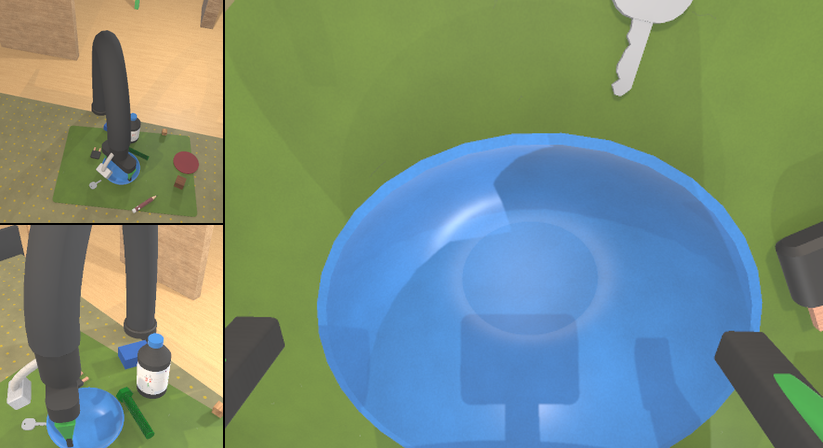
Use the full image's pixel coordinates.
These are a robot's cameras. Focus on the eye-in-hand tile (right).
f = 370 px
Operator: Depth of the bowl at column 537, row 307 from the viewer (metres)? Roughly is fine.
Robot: It's 0.17 m away.
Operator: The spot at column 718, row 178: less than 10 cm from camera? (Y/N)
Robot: N
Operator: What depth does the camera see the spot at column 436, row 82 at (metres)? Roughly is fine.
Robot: About 0.13 m from the camera.
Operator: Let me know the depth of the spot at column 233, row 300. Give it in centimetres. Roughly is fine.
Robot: It's 17 cm away.
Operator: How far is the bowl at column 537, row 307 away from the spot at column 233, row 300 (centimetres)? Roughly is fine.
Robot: 14 cm or so.
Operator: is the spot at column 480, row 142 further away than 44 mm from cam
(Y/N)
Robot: Y
